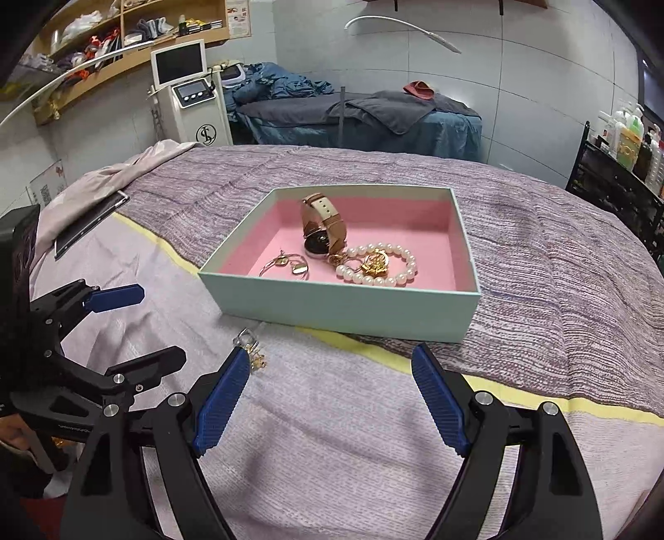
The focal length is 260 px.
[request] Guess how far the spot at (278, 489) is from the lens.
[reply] 10.2 centimetres
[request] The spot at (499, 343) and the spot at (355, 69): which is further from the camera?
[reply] the spot at (355, 69)
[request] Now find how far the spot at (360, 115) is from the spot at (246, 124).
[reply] 109.6 centimetres
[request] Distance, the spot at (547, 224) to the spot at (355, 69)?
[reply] 186.2 centimetres
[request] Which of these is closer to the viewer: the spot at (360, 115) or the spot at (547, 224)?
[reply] the spot at (547, 224)
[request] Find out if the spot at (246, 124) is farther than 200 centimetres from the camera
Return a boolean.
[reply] false
